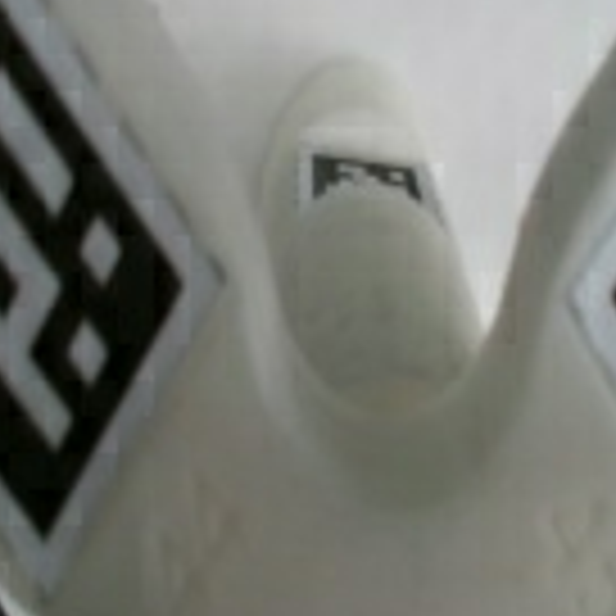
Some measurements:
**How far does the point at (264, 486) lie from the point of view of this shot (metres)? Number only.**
0.065

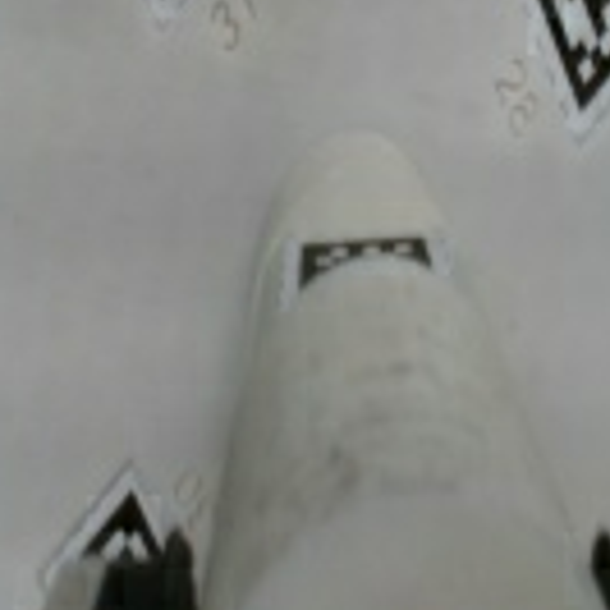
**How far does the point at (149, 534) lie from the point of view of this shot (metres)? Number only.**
0.165

